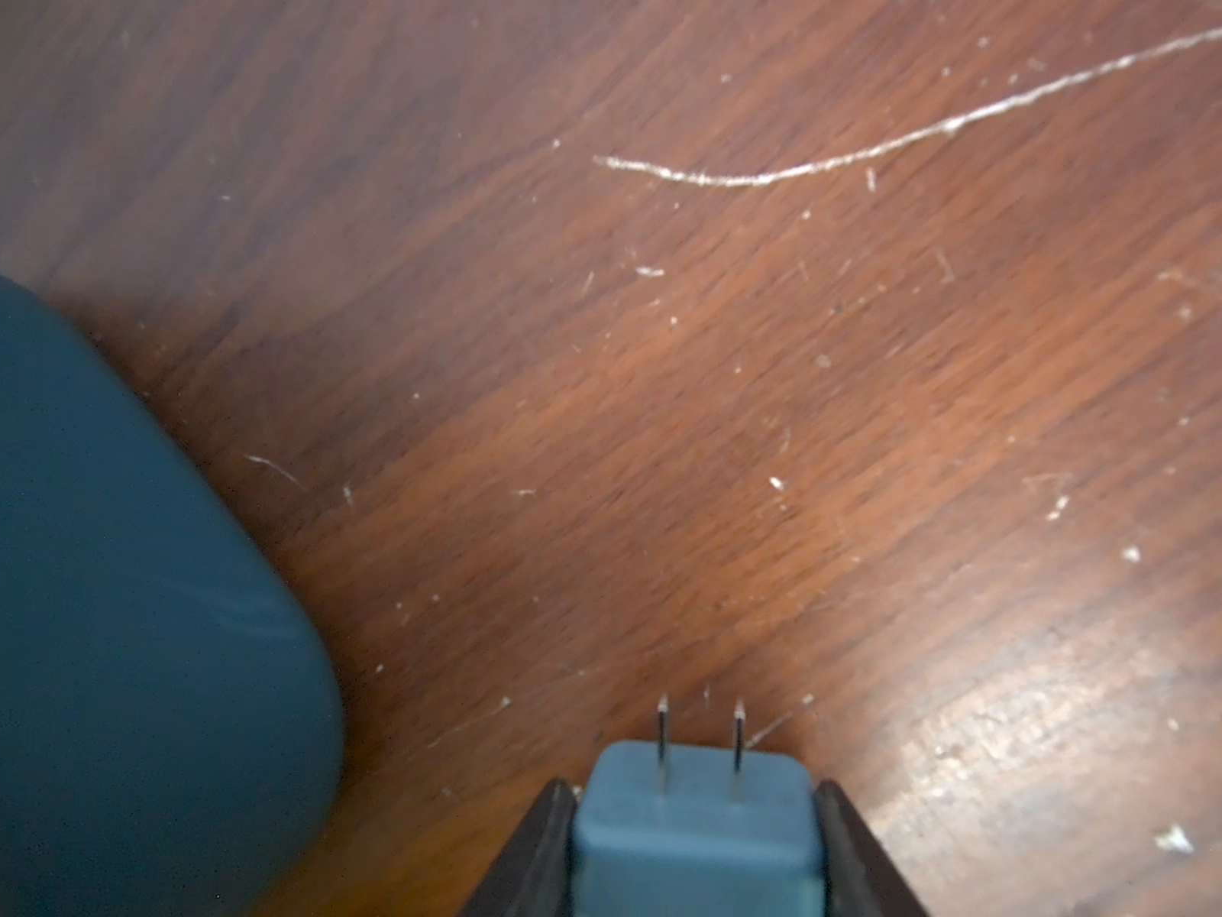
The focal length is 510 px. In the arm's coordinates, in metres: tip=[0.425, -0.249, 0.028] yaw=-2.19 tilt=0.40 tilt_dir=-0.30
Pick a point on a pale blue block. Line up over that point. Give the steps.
Pale blue block: at (712, 848)
Spot straight below the gripper: (685, 789)
Offset right in the image ≈ 0.006 m
Offset up in the image ≈ 0.007 m (measured in the arm's xy plane; from this camera angle, the point appears below the landing spot)
Image right, in the arm's axes = (cos(yaw), sin(yaw)) = (cos(-2.19), sin(-2.19)) = (-0.580, -0.814)
Image up, in the arm's axes = (-sin(yaw), cos(yaw)) = (0.814, -0.580)
Move = offset right × image right + offset up × image up = 0.006 × (-0.580, -0.814) + 0.007 × (0.814, -0.580) = (0.002, -0.009) m
Target = tip + move = (0.425, -0.249) + (0.002, -0.009) = (0.427, -0.258) m
Length of the move = √(0.002² + (-0.009)²) = 0.009 m
Lined up before moving (within 0.02 m)? 0.009 < 0.02, so yes
